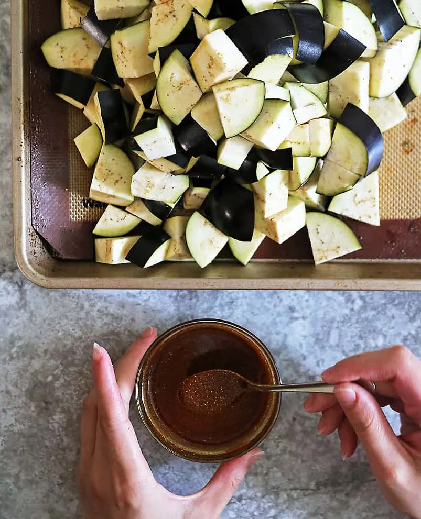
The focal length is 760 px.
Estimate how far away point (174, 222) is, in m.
0.528
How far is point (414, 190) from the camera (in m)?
0.549
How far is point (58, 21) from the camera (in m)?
0.534
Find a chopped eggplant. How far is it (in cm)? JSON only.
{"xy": [176, 88], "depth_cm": 48.5}
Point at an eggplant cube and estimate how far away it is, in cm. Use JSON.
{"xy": [216, 60], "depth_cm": 46.4}
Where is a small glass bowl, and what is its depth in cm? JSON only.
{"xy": [170, 432], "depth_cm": 53.8}
